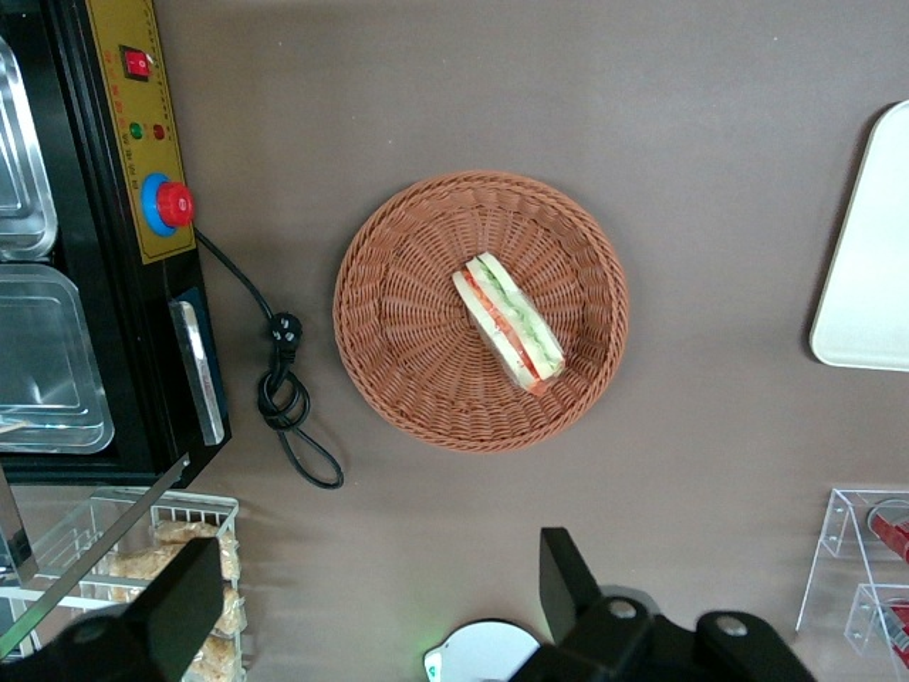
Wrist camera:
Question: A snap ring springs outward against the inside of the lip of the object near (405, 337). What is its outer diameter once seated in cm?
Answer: 27.3

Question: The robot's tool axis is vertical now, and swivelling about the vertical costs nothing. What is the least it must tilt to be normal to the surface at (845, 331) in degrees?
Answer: 1

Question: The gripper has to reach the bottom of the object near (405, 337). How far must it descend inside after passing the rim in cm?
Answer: 4.6

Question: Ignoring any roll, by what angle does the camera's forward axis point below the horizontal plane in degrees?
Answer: 71

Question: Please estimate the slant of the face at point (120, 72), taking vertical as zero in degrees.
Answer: 2

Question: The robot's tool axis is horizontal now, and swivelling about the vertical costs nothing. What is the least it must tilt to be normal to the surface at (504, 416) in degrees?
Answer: 44

